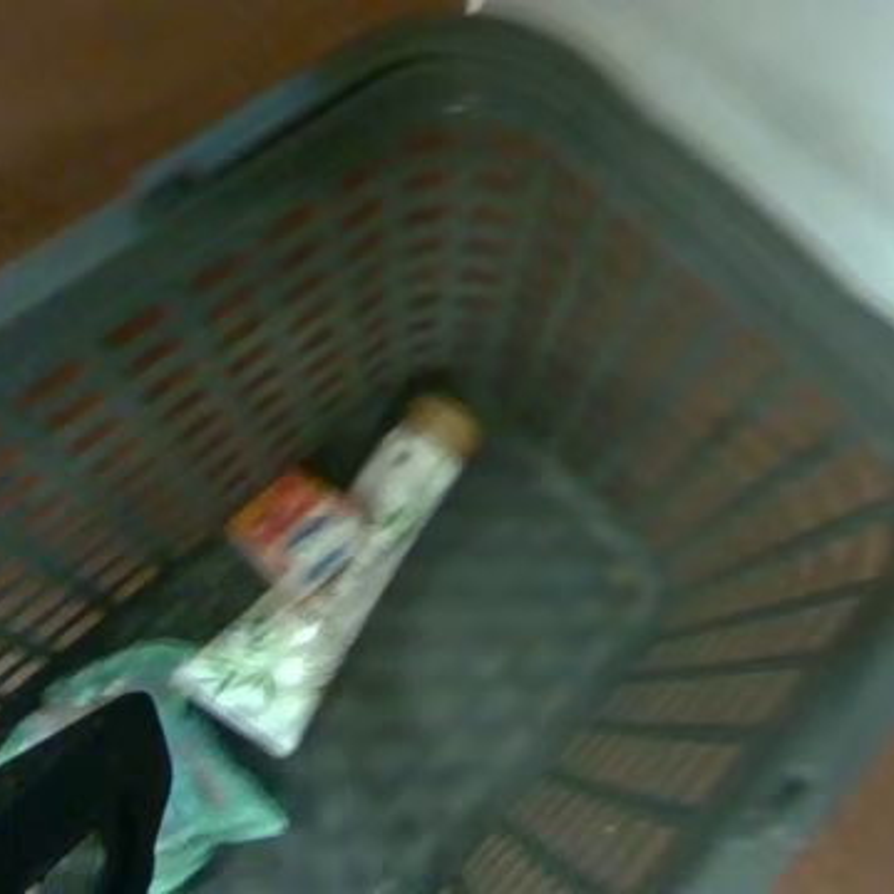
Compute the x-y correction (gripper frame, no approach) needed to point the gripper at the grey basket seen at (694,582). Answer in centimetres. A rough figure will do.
9 cm right; 22 cm down

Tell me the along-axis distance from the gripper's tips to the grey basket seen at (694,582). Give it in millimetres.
around 339 mm

